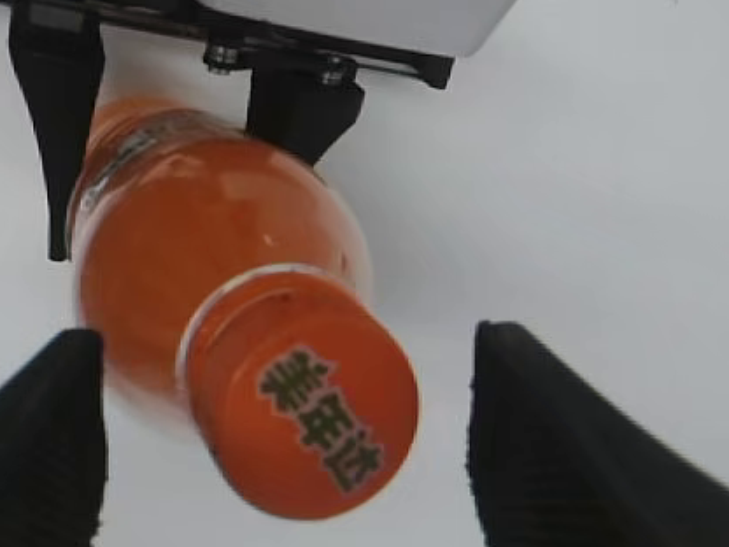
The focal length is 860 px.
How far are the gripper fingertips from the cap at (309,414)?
0.7 centimetres.
